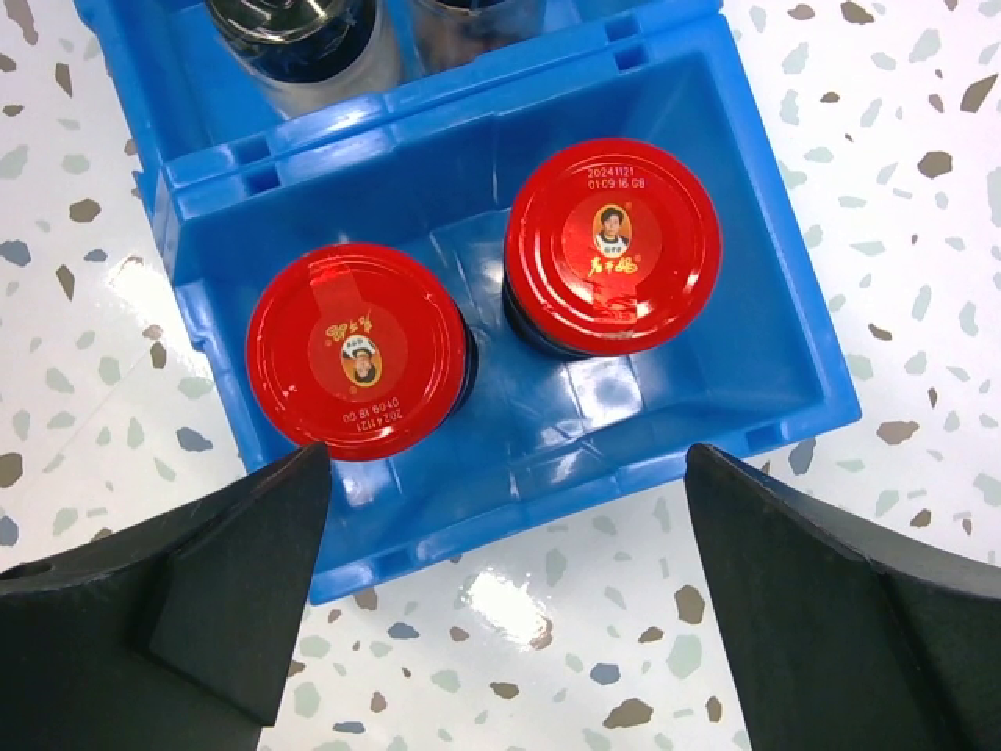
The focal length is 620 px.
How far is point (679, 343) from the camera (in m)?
0.32
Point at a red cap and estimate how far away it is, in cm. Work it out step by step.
Pixel: (613, 230)
Endpoints: (505, 247), (720, 247)
Size in pixels = 720 - 505 = 215 px
True size ≈ 6.5 cm
Distance = focal length · true size / size in pixels = 620 · 6.5 / 215 = 18.7 cm
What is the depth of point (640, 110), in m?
0.24
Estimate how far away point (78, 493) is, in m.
0.32
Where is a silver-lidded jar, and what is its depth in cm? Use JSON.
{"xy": [318, 53], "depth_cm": 21.5}
